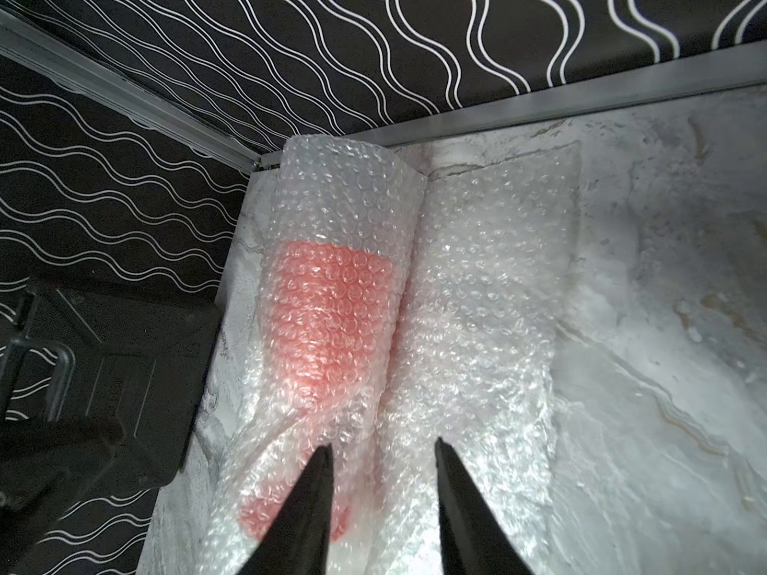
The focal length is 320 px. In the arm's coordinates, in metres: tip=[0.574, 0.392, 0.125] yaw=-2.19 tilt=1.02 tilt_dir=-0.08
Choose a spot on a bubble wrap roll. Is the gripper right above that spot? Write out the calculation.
Bubble wrap roll: pixel (348, 198)
Where the gripper would land: (517, 444)
Error right in the picture: about -0.063 m
Error up in the picture: about 0.131 m
Picture right, in the arm's axes = (cos(yaw), sin(yaw)) = (cos(-2.19), sin(-2.19)) = (-0.580, -0.814)
Picture up, in the arm's axes = (-sin(yaw), cos(yaw)) = (0.814, -0.580)
Move = error right * picture right + error up * picture up = -0.063 * (-0.580, -0.814) + 0.131 * (0.814, -0.580) = (0.143, -0.025) m
Goal = tip + move = (0.574, 0.392) + (0.143, -0.025) = (0.717, 0.367) m
Distance to move = sqrt(0.143^2 + (-0.025)^2) = 0.145 m
Lined up (within 0.02 m)? 0.145 >= 0.02, so no
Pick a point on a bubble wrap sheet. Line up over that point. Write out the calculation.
Bubble wrap sheet: pixel (469, 374)
Where the gripper would land: (517, 444)
Error right in the picture: about -0.024 m
Error up in the picture: about 0.036 m
Picture right, in the arm's axes = (cos(yaw), sin(yaw)) = (cos(-2.19), sin(-2.19)) = (-0.580, -0.814)
Picture up, in the arm's axes = (-sin(yaw), cos(yaw)) = (0.814, -0.580)
Move = error right * picture right + error up * picture up = -0.024 * (-0.580, -0.814) + 0.036 * (0.814, -0.580) = (0.043, -0.001) m
Goal = tip + move = (0.574, 0.392) + (0.043, -0.001) = (0.617, 0.391) m
Distance to move = sqrt(0.043^2 + (-0.001)^2) = 0.043 m
Lined up to begin with (within 0.02 m)? 0.043 >= 0.02, so no
